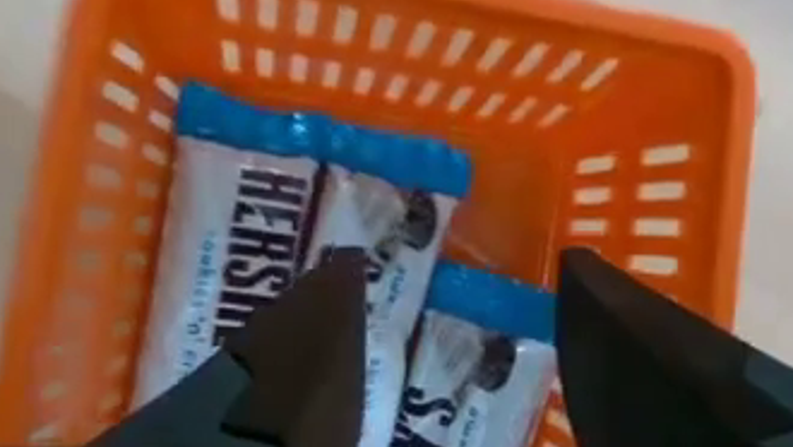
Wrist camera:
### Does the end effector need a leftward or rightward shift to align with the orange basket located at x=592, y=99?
Right, no doubt.

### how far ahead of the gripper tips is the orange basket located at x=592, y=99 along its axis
2.1 in more.

